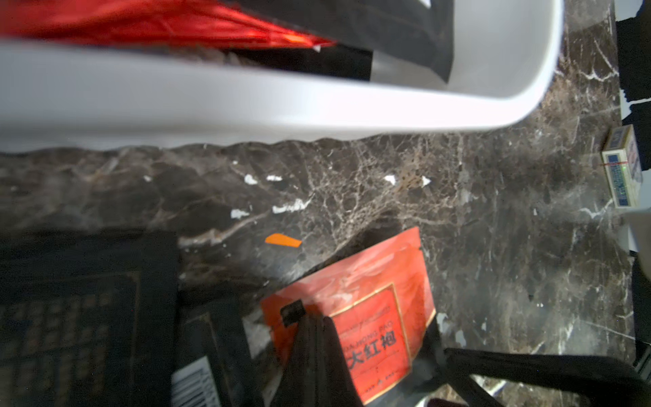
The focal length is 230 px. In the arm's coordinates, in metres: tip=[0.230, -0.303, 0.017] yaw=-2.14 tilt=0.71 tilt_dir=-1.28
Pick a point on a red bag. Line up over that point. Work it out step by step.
Red bag: pixel (374, 291)
Going straight down, the gripper lands at: (314, 322)
Error right in the picture ≈ 0.031 m
Error up in the picture ≈ 0.008 m
Picture right, in the arm's axes = (cos(yaw), sin(yaw)) = (cos(-2.14), sin(-2.14)) = (-0.539, -0.842)
Picture up, in the arm's axes = (-sin(yaw), cos(yaw)) = (0.842, -0.539)
Move = error right · picture right + error up · picture up = 0.031 · (-0.539, -0.842) + 0.008 · (0.842, -0.539) = (-0.010, -0.030) m
Goal = tip + move = (0.230, -0.303) + (-0.010, -0.030) = (0.220, -0.333) m
Length of the move = √((-0.010)² + (-0.030)²) = 0.032 m
Lined up to begin with (within 0.02 m)? 0.032 ≥ 0.02, so no
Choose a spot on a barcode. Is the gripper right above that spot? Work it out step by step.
Barcode: pixel (193, 382)
Going straight down, the gripper lands at: (314, 322)
Error right in the picture ≈ -0.046 m
Error up in the picture ≈ -0.006 m
Picture right, in the arm's axes = (cos(yaw), sin(yaw)) = (cos(-2.14), sin(-2.14)) = (-0.539, -0.842)
Picture up, in the arm's axes = (-sin(yaw), cos(yaw)) = (0.842, -0.539)
Move = error right · picture right + error up · picture up = -0.046 · (-0.539, -0.842) + (-0.006) · (0.842, -0.539) = (0.020, 0.042) m
Goal = tip + move = (0.230, -0.303) + (0.020, 0.042) = (0.250, -0.261) m
Length of the move = √(0.020² + 0.042²) = 0.047 m
Lined up (within 0.02 m)? 0.047 ≥ 0.02, so no
